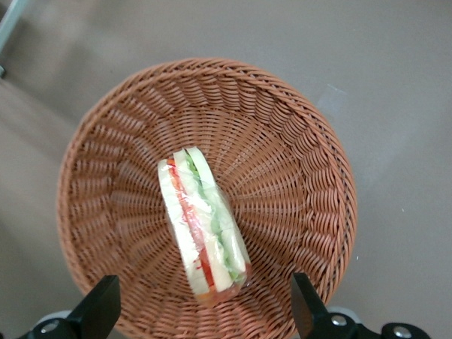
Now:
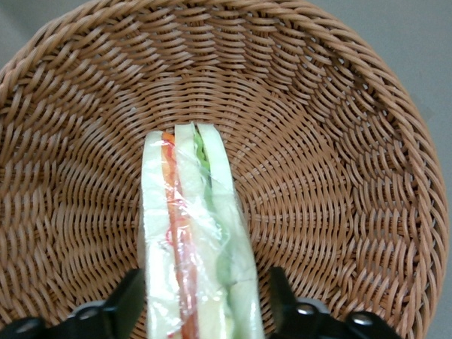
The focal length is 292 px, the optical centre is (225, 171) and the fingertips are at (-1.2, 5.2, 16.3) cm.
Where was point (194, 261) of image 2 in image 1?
[199, 226]
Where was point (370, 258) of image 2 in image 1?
[318, 204]
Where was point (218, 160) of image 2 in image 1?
[202, 169]
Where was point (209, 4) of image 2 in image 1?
[194, 75]
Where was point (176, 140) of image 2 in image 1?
[176, 163]
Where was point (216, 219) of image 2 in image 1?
[207, 202]
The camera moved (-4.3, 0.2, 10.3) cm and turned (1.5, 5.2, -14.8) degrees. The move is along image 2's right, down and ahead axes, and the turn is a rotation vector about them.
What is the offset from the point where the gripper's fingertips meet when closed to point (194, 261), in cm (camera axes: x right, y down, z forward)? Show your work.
Match in image 1: (199, 226)
Lens distortion: small
Corrected for the turn = (199, 226) rotated by (-1.5, -5.2, 14.8) degrees = (158, 223)
Shift in y = 223 − 261 = -38 px
Pixels from centre = 223 − 171 = 52 px
Depth = (focal length × move down − pixels from centre × move ahead) ÷ shift = (292 × 0.2 − 52 × 10.3) ÷ (-38) = (58.4 − 535.6) ÷ (-38) = -477.2 ÷ (-38) = 12.6 cm
Right of the camera = (x − centre x) × depth ÷ focal length = (194 − 225) × 12.6 ÷ 292 = -1.3 cm
Down from the camera = (y − centre y) × depth ÷ focal length = (261 − 171) × 12.6 ÷ 292 = 3.9 cm
From the fingertips = (right, down, depth) − fingertips = (-1.3, 3.9, 12.6) − (-1.2, 5.2, 16.3) = (-0.1, -1.3, -3.7) cm
Between the fingers? no
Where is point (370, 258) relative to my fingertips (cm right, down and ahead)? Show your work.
Match in image 1: (318, 204)
Lens distortion: small
Corrected for the turn = (318, 204) rotated by (-1.5, -5.2, 14.8) degrees = (278, 230)
Shift in x = 278 − 370 = -92 px
Pixels from centre = 278 − 225 = 53 px
Depth = (focal length × move right − pixels from centre × move ahead) ÷ shift = (292 × (-4.3) − 53 × 10.3) ÷ (-92) = (-1255.6 − 545.9) ÷ (-92) = -1801.5 ÷ (-92) = 19.6 cm
Right of the camera = (x − centre x) × depth ÷ focal length = (370 − 225) × 19.6 ÷ 292 = 9.7 cm
Down from the camera = (y − centre y) × depth ÷ focal length = (258 − 171) × 19.6 ÷ 292 = 5.8 cm
From the fingertips = (right, down, depth) − fingertips = (9.7, 5.8, 19.6) − (-1.2, 5.2, 16.3) = (10.9, 0.6, 3.3) cm
Between the fingers? no
